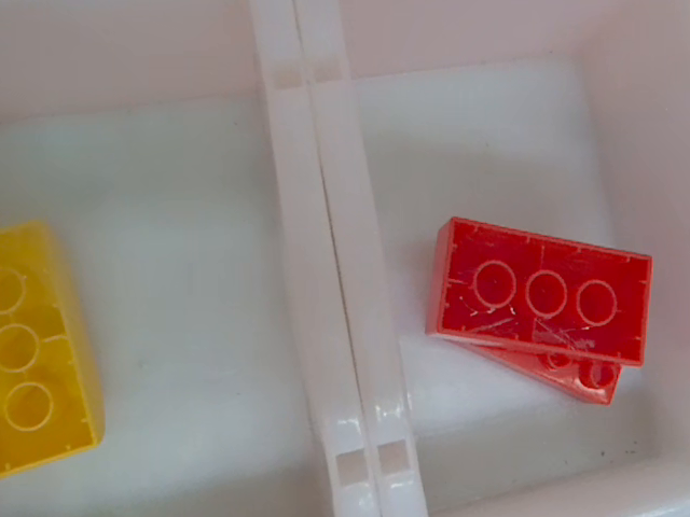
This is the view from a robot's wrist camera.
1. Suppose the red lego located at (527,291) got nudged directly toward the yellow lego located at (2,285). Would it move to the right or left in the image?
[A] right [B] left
[B] left
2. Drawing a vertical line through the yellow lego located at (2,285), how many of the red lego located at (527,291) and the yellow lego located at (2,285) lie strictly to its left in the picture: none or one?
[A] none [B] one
[A] none
